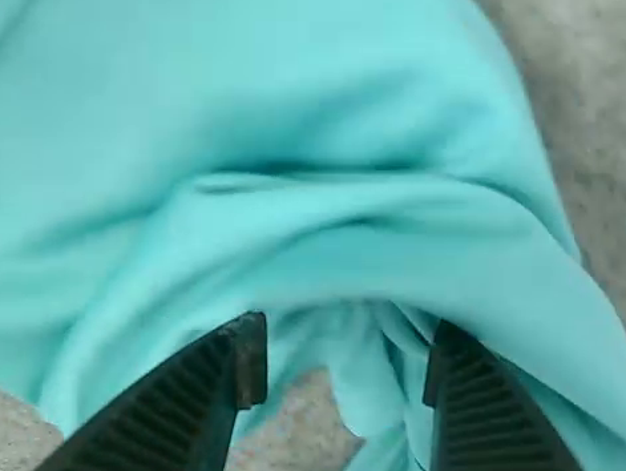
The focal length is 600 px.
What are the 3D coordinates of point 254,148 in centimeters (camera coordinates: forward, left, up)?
(14.6, 1.4, 2.1)

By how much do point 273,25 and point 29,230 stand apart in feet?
0.280

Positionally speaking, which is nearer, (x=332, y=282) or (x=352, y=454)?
(x=332, y=282)

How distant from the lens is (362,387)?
0.582 ft

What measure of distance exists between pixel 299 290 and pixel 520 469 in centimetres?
6.6

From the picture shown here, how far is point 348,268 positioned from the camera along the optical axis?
136mm

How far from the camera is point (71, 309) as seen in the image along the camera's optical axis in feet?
0.561

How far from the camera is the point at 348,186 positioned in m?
0.135

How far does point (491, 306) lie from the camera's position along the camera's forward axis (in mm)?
128

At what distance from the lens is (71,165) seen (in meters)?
0.153

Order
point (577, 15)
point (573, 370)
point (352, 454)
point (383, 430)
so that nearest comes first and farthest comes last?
point (573, 370)
point (577, 15)
point (383, 430)
point (352, 454)

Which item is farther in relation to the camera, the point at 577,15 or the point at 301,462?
the point at 301,462

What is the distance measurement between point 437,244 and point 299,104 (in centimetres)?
4.5

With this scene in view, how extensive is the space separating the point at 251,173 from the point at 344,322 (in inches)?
1.90

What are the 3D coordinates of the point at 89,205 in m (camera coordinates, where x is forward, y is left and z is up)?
(0.156, 0.058, 0.008)

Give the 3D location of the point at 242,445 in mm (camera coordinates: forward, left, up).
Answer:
(219, 26, -76)

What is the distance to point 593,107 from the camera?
0.162m

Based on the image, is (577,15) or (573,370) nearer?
(573,370)

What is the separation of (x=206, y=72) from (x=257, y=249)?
0.140 feet

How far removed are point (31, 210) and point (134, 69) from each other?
0.160 feet

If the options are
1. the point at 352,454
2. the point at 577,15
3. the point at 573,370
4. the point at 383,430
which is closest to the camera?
the point at 573,370

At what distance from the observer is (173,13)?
0.136 meters

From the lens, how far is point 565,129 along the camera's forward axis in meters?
0.166
